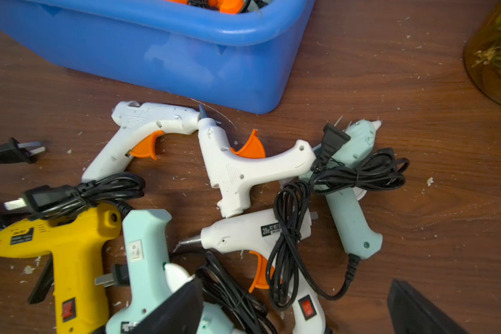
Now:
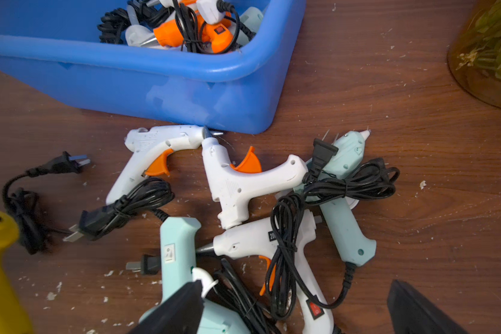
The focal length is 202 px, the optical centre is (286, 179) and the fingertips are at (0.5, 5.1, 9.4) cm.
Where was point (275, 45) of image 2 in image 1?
[298, 11]
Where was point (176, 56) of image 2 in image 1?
[185, 10]
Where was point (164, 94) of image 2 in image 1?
[164, 56]
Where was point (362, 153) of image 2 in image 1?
[373, 144]
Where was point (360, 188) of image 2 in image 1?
[370, 178]
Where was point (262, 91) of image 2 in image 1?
[273, 65]
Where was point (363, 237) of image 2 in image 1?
[370, 230]
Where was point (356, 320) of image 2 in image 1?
[349, 320]
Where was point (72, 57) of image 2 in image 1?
[59, 0]
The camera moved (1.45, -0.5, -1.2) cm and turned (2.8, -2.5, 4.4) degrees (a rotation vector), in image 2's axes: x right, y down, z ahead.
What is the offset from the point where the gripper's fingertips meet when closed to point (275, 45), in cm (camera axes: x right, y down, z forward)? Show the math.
Match in image 1: (298, 11)
Lens distortion: small
Corrected for the turn = (298, 11) rotated by (-2.8, 2.5, -4.4) degrees = (294, 26)
Shift in x = 294 - 275 = 19 px
Pixels from centre = 294 - 286 = 8 px
Depth = (focal length * move right - pixels from centre * move ahead) / shift = (202 * 1.45 - 8 * (-1.2)) / 19 = (292.9 - (-9.6)) / 19 = 302.5 / 19 = 15.9 cm
Right of the camera: about -0.9 cm
Down from the camera: about -9.8 cm
From the fingertips = (right, down, depth) - fingertips = (-0.9, -9.8, 15.9) - (0.5, 5.1, 9.4) = (-1.4, -14.9, 6.5) cm
Between the fingers? no
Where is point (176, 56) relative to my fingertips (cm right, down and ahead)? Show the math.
Match in image 1: (185, 10)
Lens distortion: small
Corrected for the turn = (185, 10) rotated by (-2.8, 2.5, -4.4) degrees = (188, 37)
Shift in y = 37 - 56 = -19 px
Pixels from centre = 37 - 179 = -142 px
Depth = (focal length * move down - pixels from centre * move ahead) / shift = (202 * (-0.5) - (-142) * (-1.2)) / (-19) = (-101 - 170.4) / (-19) = -271.4 / (-19) = 14.3 cm
Right of the camera: about -7.8 cm
Down from the camera: about -8.1 cm
From the fingertips = (right, down, depth) - fingertips = (-7.8, -8.1, 14.3) - (0.5, 5.1, 9.4) = (-8.3, -13.2, 4.9) cm
Between the fingers? no
